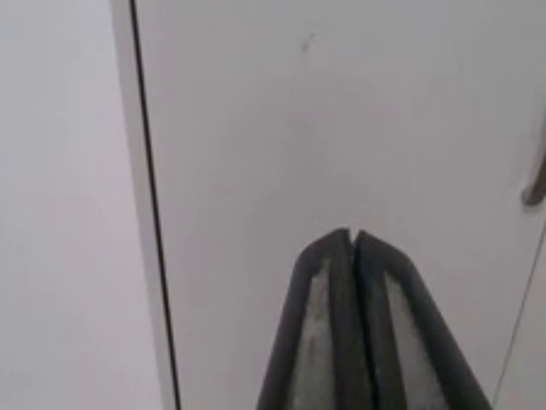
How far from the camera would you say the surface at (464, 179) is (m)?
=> About 0.403 m.
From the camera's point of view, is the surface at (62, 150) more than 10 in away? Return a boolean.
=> True
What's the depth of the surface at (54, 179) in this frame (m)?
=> About 0.658 m.
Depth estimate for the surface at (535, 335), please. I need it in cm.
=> About 48.4 cm.
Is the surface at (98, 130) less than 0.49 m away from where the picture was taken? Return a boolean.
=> False
